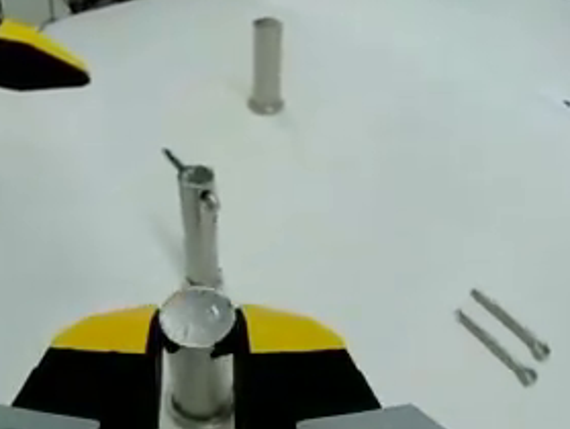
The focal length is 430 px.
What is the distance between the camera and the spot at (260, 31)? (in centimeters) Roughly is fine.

26

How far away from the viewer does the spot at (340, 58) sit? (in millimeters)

371

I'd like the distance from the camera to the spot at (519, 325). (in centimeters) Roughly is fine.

18

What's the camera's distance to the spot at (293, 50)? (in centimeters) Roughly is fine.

38

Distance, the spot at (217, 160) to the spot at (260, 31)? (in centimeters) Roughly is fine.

9

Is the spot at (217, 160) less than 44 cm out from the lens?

Yes.

